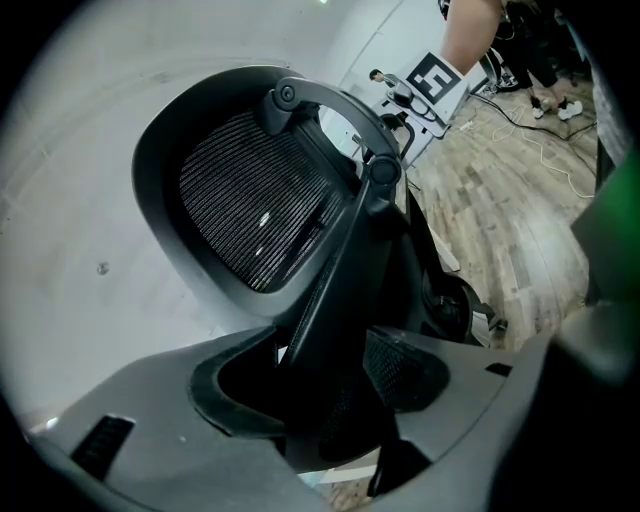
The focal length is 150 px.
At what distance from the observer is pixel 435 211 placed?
1804mm

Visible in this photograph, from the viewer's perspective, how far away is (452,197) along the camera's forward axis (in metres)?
1.578

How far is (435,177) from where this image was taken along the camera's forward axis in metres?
2.092

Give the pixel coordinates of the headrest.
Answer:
(246, 195)

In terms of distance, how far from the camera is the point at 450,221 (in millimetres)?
1480

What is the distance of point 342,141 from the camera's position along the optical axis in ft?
12.966
